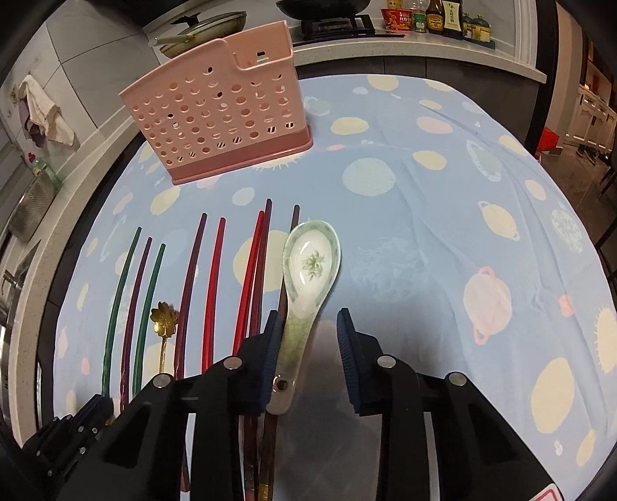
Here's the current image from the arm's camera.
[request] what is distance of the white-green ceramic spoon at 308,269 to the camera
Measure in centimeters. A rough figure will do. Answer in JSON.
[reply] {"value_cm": 15}
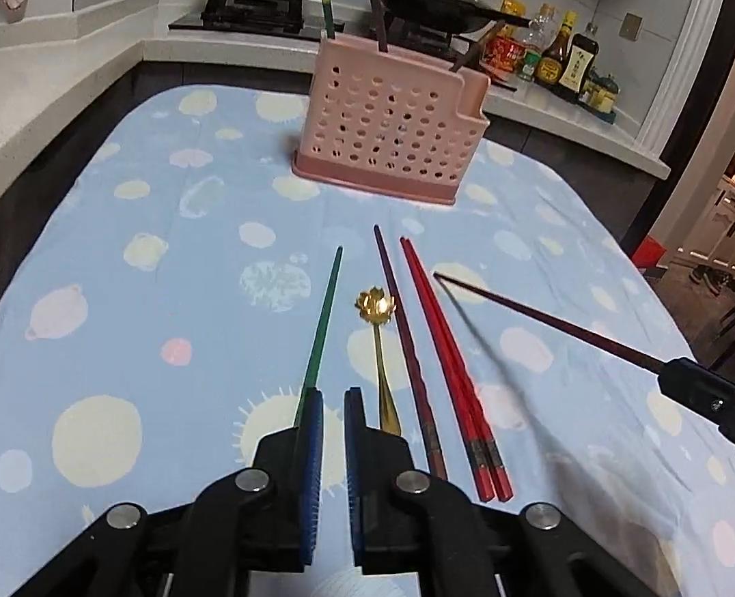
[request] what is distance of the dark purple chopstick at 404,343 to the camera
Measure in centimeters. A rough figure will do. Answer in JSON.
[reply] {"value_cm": 28}
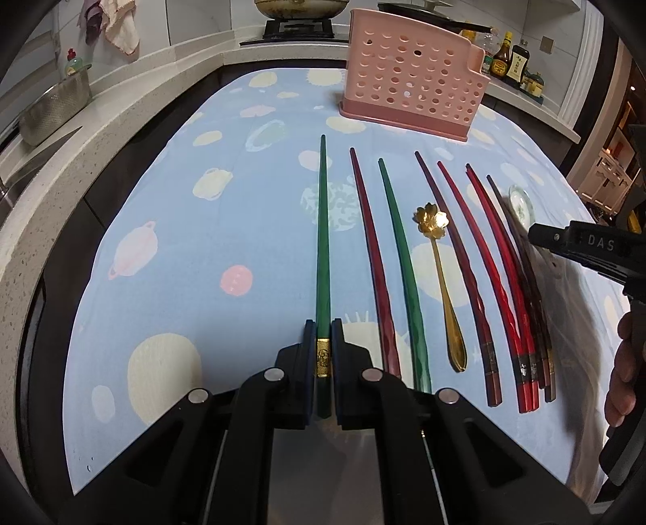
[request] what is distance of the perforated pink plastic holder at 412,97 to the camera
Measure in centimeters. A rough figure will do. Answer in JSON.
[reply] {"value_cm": 24}
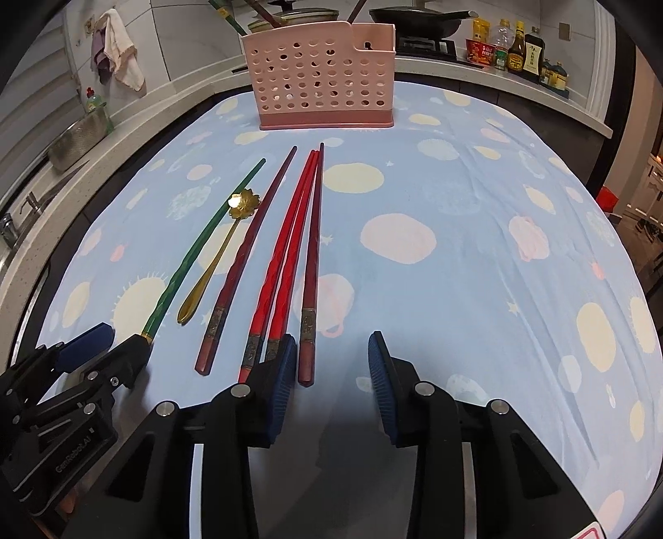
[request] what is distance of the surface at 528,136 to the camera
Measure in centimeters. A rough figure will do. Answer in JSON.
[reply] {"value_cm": 29}
